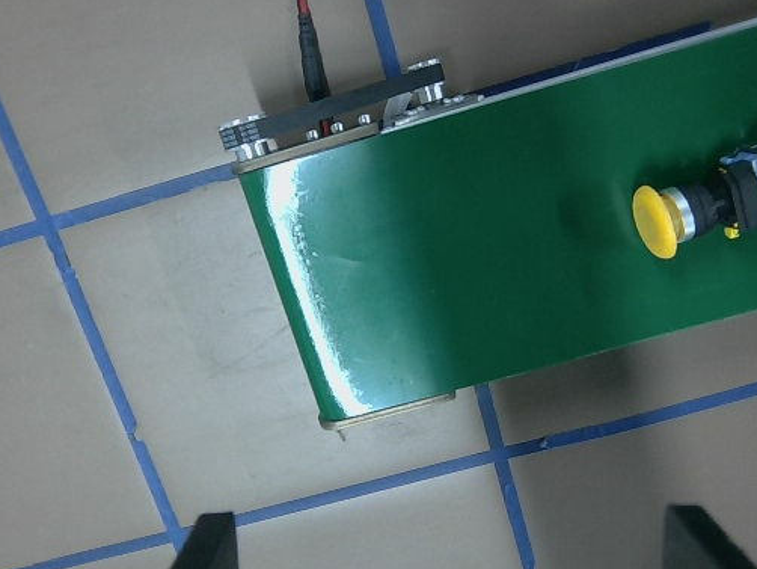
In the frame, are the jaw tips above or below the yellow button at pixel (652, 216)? below
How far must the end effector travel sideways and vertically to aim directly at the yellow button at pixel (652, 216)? 12 cm right, 6 cm up
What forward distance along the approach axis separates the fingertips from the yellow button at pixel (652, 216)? ~20 cm
